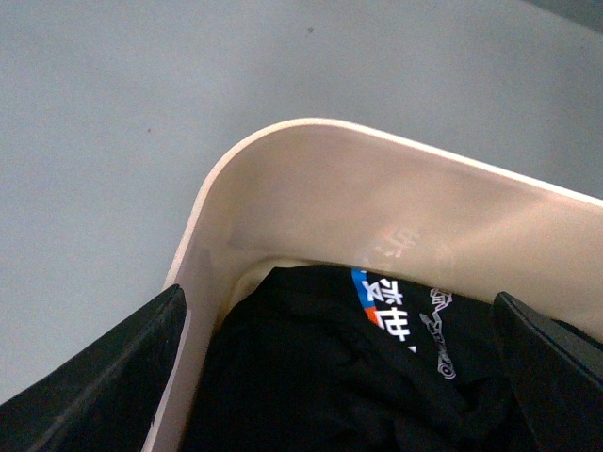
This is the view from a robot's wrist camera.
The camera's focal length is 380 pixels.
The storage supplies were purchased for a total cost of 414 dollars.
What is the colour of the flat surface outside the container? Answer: Bluish grey
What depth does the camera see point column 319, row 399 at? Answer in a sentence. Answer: I'd estimate 10.9 inches.
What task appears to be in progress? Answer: The gripper appears to be picking up an item from, or placing it into, an open container.
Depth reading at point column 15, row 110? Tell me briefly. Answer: Roughly 15.0 inches.
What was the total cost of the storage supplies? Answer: The total cost of the storage supplies was 414 dollars.
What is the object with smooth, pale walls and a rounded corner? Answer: It is an open bin or box.
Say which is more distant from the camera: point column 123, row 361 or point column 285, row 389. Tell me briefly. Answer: Probably point column 285, row 389.
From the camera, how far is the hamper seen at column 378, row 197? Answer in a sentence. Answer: Its depth is about 7.9 inches.
